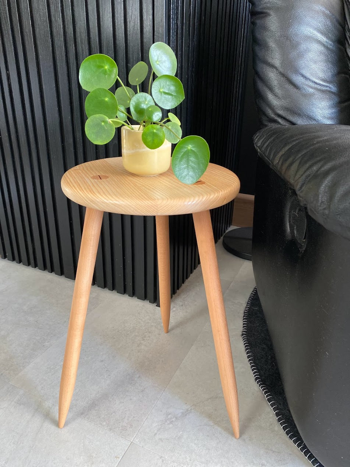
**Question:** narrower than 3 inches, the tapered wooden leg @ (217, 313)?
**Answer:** Yes.

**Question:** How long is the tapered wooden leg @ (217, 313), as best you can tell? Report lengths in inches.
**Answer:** Approx. 16 inches.

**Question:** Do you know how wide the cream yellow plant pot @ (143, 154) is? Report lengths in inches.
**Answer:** Approx. 3 inches.

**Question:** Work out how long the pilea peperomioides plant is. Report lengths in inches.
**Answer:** Approx. 11 inches.

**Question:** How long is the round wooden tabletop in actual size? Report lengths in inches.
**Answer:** Approx. 12 inches.

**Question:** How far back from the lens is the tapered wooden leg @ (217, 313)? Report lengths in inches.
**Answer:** Approx. 37 inches.

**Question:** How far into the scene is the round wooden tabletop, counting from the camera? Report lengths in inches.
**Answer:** Approx. 35 inches.

